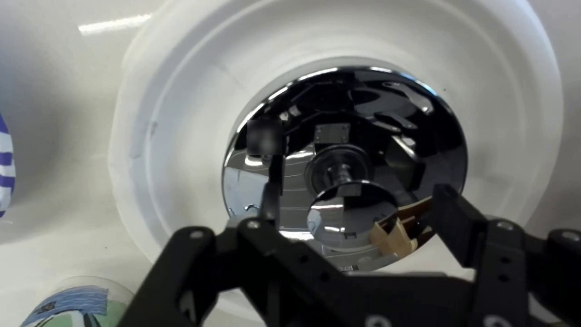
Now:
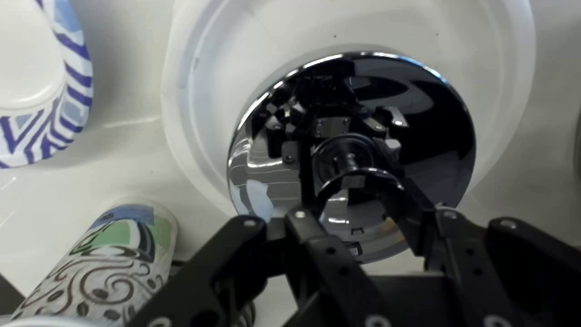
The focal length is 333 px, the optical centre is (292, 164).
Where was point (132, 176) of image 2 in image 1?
[81, 254]
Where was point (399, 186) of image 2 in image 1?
moved
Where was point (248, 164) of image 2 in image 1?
hidden
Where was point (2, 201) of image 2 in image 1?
out of view
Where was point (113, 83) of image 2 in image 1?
[52, 149]
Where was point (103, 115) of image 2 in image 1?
[42, 185]
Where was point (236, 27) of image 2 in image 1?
[203, 84]
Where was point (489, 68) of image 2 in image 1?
[504, 129]
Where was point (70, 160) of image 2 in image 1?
[2, 237]
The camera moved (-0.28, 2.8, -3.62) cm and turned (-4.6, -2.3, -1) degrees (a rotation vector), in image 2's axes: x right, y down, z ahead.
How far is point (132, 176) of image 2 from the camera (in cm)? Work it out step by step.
In image 1: (81, 254)
Lens distortion: small
Corrected for the turn = (81, 254) rotated by (4.6, 2.3, 1) degrees = (101, 221)
Disparity in y = 221 - 176 = 45 px
Pixels from centre = 221 - 164 = 57 px
Depth = (focal length * move down - pixels from centre * move ahead) / disparity = (333 * 2.8 - 57 * (-3.62)) / 45 = (932.4 - (-206.34)) / 45 = 1138.74 / 45 = 25.3 cm
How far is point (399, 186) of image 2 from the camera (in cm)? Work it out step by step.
In image 1: it moved, so can't triangulate
Estimated depth ≈ 15.4 cm
